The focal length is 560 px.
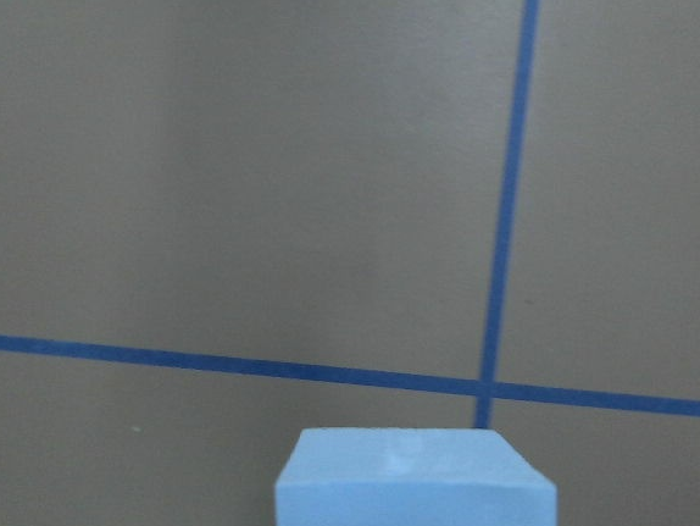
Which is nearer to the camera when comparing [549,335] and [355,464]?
[355,464]

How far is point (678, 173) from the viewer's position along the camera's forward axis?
0.36m

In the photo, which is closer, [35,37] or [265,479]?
[265,479]

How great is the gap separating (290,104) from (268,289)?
0.399ft

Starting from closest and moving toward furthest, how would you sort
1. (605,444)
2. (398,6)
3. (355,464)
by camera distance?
(355,464) → (605,444) → (398,6)

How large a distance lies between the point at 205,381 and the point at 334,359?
3.22 inches

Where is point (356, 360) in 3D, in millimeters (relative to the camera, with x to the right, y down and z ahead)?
(4, 61, 353)

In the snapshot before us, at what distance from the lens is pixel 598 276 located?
13.93 inches

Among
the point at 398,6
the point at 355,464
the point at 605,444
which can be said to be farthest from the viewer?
the point at 398,6

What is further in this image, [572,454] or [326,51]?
[326,51]

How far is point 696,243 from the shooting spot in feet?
1.16

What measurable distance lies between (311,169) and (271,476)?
19.4cm

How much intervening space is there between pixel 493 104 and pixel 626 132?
0.09 m

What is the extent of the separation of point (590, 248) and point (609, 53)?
0.427 feet

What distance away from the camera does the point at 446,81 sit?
1.198ft

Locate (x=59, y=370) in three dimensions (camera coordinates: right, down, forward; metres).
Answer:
(-0.183, 0.067, 0.358)

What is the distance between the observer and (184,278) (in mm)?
360

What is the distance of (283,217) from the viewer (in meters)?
0.36

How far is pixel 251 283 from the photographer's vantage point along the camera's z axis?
1.176 feet

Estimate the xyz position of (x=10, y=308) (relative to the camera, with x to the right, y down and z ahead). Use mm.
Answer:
(-216, 29, 361)

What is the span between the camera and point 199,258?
1.183ft

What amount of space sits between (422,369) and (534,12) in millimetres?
245

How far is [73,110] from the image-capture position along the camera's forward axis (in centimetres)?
37.0
